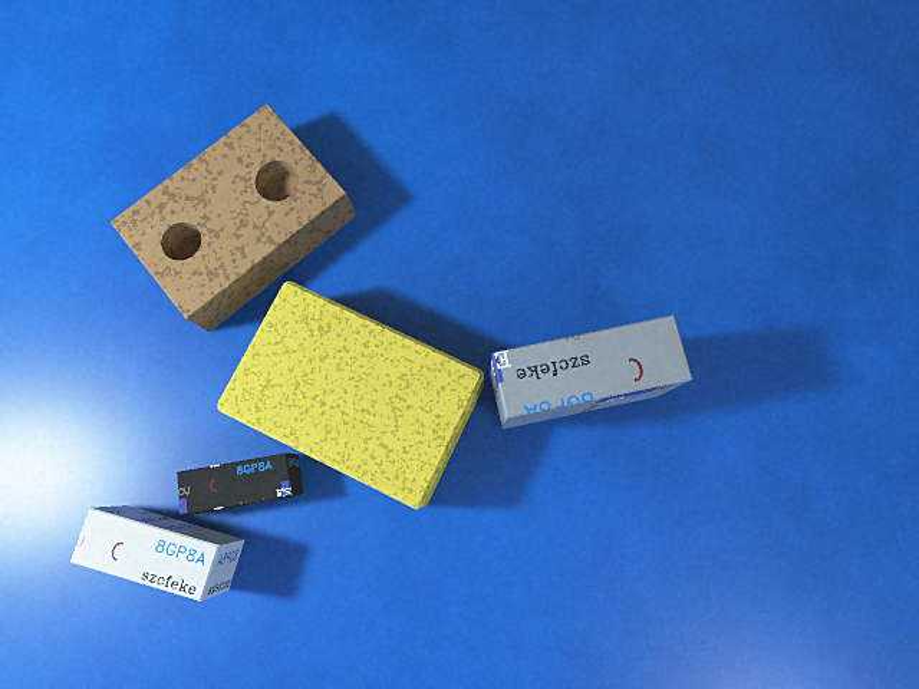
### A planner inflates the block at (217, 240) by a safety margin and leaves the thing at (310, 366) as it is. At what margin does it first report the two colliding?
2 centimeters.

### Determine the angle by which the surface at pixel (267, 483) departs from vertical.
90 degrees.

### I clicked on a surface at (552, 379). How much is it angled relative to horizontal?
0 degrees.

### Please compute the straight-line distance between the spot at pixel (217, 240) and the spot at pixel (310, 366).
9 centimeters.

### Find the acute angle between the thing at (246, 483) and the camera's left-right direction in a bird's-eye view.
10 degrees.

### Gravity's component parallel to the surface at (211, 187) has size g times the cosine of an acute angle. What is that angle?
90 degrees.

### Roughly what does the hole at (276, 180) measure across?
2 centimeters.

